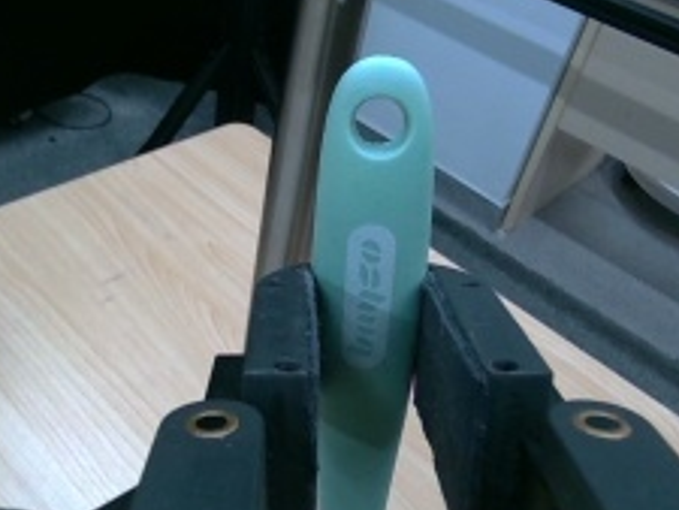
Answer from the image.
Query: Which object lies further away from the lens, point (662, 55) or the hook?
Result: I don't see a hook.
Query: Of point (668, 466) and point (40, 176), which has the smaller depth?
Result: point (668, 466)
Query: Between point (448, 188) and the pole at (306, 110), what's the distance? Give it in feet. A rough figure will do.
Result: 6 feet
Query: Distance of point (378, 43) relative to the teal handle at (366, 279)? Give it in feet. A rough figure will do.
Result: 6 feet
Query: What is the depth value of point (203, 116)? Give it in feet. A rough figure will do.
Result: 7 feet
